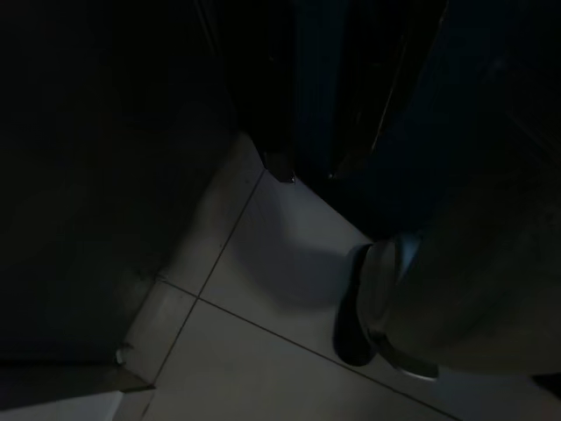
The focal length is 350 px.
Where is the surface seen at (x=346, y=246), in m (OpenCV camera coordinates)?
(0.118, 0.052, 0.632)

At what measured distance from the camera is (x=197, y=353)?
1.965ft

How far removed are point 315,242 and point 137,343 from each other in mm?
365

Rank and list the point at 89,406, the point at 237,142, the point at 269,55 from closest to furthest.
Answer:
1. the point at 269,55
2. the point at 89,406
3. the point at 237,142

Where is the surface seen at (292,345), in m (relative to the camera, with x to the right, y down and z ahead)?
(0.018, 0.217, 0.590)

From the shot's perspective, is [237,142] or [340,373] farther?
[237,142]

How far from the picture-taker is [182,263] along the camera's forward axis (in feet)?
2.148

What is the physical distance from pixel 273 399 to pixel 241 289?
187mm

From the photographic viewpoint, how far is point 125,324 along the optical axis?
59.3cm

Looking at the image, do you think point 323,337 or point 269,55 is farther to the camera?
point 323,337

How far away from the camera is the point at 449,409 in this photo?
21.09 inches

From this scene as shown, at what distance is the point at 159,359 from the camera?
602 millimetres

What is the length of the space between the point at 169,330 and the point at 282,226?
275mm

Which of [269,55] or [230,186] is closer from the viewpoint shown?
[269,55]

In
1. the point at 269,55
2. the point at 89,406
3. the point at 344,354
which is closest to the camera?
the point at 269,55

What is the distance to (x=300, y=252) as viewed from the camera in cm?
63.8

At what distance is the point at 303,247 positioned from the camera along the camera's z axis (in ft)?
2.100

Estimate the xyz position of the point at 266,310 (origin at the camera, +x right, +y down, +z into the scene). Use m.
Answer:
(-0.026, 0.163, 0.612)

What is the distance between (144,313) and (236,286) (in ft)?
0.571

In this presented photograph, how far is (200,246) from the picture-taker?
662 millimetres

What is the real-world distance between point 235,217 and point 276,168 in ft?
1.925

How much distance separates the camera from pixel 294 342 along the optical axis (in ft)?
1.940

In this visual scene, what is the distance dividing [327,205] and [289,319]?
22.0 centimetres
